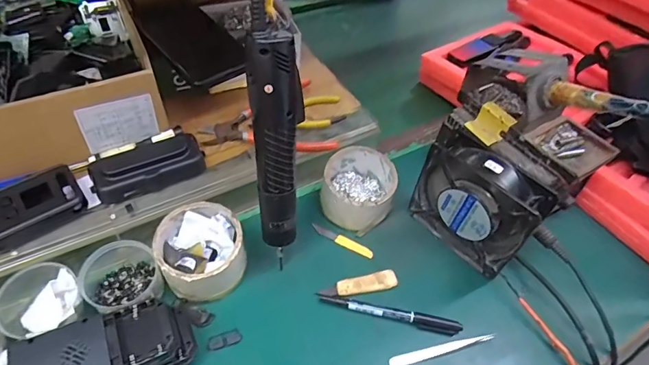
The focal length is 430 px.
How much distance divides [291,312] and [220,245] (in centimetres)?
9.5

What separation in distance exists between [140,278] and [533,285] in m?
0.407

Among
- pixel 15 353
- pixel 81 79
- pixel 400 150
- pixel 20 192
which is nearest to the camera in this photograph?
pixel 15 353

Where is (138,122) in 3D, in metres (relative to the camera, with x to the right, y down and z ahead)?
(-0.192, -0.062, 0.439)

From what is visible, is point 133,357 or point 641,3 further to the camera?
point 641,3

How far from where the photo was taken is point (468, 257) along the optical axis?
1.530 ft

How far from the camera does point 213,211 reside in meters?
0.425

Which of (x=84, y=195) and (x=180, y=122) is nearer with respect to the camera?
(x=84, y=195)

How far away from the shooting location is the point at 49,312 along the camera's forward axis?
36.4cm

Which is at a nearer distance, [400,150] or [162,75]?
[162,75]

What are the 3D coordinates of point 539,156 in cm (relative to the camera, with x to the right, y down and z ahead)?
(21.9, -2.6, 43.4)

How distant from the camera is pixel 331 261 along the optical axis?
1.497 feet

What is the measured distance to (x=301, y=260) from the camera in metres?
0.450

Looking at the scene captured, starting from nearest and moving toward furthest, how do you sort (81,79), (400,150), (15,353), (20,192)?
(15,353) < (20,192) < (81,79) < (400,150)

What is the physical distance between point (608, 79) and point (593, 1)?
169 millimetres

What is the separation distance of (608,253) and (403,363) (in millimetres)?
284

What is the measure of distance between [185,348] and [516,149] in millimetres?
378

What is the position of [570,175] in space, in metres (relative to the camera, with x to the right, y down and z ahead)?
(0.239, -0.006, 0.414)

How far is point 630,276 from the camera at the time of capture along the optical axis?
47.3cm

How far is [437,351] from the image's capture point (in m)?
0.403

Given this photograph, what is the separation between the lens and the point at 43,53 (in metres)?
0.491

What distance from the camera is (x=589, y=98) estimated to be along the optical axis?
0.395m

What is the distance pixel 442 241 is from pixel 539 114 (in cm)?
16.8
